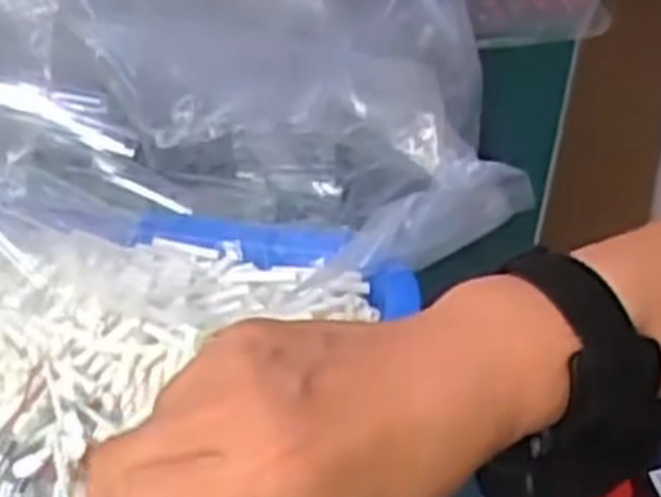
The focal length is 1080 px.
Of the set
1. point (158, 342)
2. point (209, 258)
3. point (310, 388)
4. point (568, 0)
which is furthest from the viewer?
point (568, 0)

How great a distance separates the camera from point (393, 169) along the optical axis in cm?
51.9

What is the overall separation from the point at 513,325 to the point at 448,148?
142 mm

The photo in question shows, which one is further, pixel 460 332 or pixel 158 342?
pixel 158 342

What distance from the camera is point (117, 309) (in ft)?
1.521

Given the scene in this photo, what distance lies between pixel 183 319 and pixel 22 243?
7.8 cm

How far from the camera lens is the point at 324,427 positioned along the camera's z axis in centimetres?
32.6

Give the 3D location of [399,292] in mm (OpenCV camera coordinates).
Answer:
(30, 19, 476)

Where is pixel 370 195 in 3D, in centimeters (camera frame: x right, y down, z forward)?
(2.0, -2.6, 53.4)

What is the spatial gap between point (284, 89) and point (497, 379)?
198 mm

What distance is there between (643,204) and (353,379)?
33.95 inches

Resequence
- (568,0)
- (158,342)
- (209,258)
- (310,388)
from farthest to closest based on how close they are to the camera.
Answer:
(568,0) → (209,258) → (158,342) → (310,388)

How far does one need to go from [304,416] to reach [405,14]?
304 millimetres

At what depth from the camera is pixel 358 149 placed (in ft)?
1.679

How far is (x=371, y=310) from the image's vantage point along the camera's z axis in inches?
18.57

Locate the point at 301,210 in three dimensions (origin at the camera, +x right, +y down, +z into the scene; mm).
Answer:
(-13, -18, 535)

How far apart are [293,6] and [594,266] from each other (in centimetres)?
22.8

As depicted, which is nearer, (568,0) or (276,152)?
(276,152)

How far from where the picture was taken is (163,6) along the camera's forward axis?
51.6 centimetres

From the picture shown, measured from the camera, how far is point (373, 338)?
36.1cm

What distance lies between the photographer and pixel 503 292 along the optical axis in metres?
0.371

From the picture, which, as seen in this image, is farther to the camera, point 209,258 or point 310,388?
point 209,258

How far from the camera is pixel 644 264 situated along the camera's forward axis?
0.376 meters
